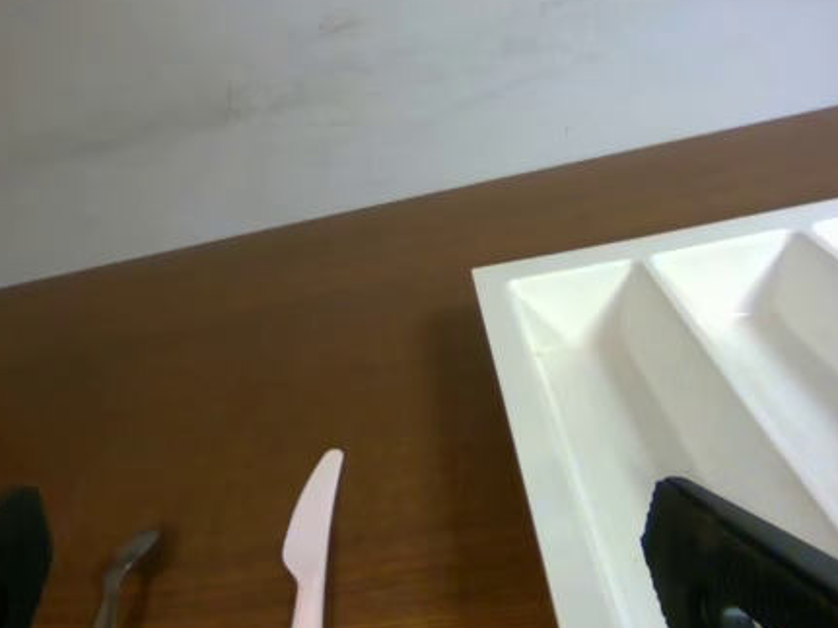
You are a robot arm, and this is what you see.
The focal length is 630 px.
> Vertical offset of the thin metal utensil seen at 140,543 w.r.t. gripper axis, gripper frame.
17.8 cm down
> At what distance from the camera does the pale plastic knife seen at 304,553 appear?
29.0 cm
> Relative to my gripper, is the pale plastic knife seen at 304,553 on the left or the right?
left
> How far do I need to slide sideways to line up with the thin metal utensil seen at 140,543?
10.5 cm to the left
